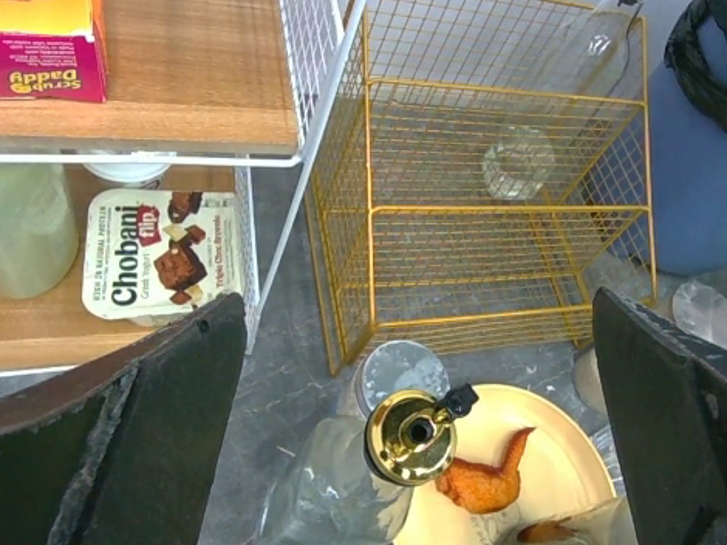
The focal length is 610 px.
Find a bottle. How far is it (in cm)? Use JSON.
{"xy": [339, 503], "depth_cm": 27.6}
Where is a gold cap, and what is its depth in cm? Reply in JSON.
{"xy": [410, 437], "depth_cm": 20.5}
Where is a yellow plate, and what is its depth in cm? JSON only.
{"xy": [444, 542], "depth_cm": 45.8}
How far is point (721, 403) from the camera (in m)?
0.086
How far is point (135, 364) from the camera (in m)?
0.097
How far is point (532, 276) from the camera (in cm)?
62.9
